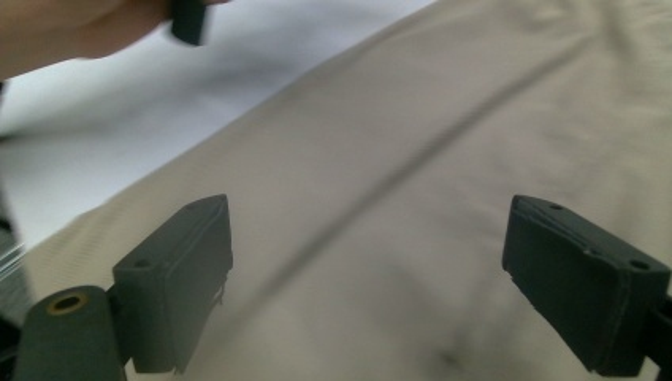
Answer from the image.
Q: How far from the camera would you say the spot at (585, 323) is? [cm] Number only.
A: 7.1
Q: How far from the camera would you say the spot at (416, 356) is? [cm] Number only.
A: 13.0
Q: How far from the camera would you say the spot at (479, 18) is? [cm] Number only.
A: 24.8
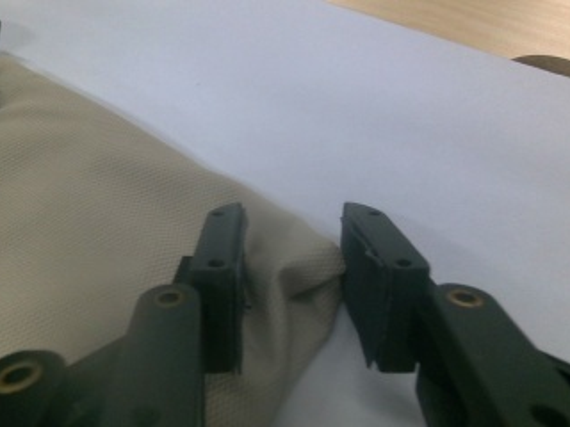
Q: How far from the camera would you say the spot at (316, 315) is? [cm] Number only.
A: 8.8
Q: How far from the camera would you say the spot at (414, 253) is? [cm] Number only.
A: 7.6
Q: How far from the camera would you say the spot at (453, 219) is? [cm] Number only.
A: 12.0
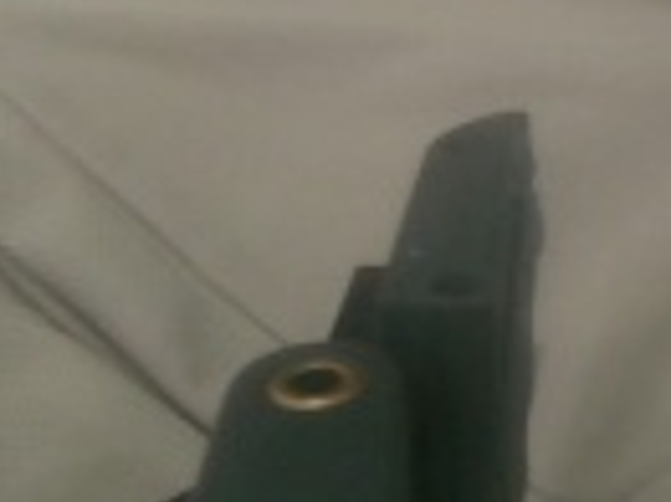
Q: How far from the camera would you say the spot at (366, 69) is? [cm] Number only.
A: 21.9
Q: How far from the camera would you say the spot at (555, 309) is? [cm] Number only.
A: 18.3
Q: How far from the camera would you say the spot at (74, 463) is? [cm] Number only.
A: 16.3
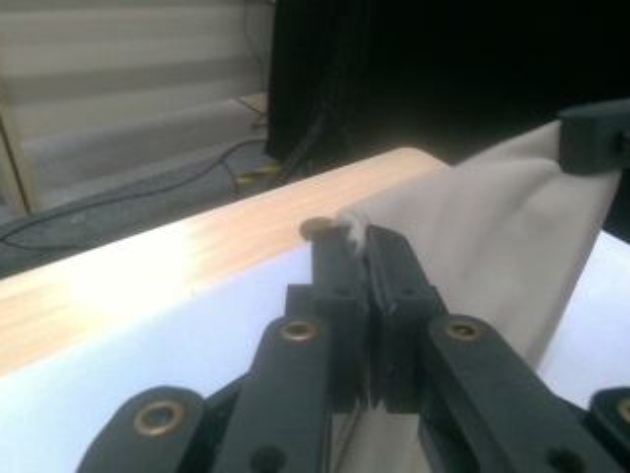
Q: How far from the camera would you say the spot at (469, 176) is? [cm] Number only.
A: 16.9
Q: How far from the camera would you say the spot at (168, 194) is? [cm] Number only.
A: 151.9
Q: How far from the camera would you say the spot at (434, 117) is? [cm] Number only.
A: 120.8
